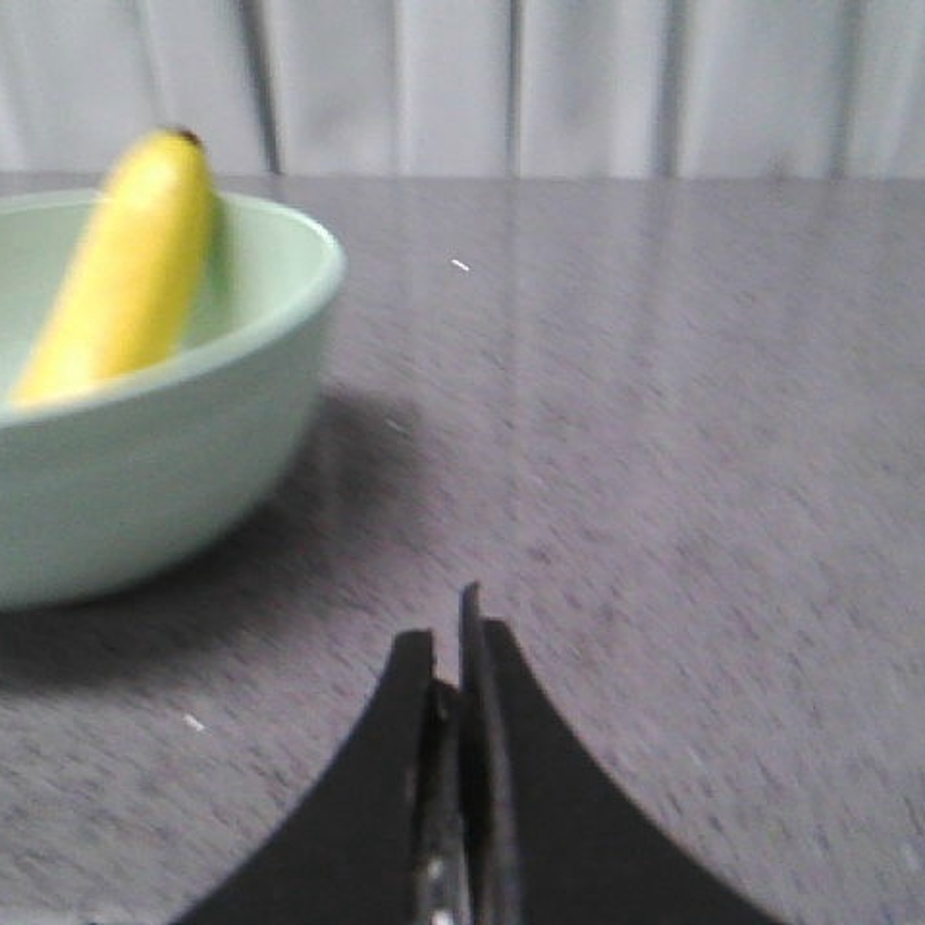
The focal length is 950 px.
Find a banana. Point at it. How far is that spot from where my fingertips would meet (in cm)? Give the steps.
Where the fingertips would meet: pixel (461, 700), depth ≈ 11.7 cm
Banana: pixel (116, 322), depth ≈ 32.4 cm
Forward = object depth − fingertip depth = 32.4 − 11.7 = 20.7 cm
Right of the fingertips ≈ -11.2 cm
Down from the fingertips ≈ -7.2 cm
Distance = √(forward² + right² + down²) = √(20.7² + (-11.2)² + (-7.2)²) = 24.6 cm
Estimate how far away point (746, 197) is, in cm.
65.1
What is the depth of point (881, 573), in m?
0.303
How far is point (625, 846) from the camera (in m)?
0.069
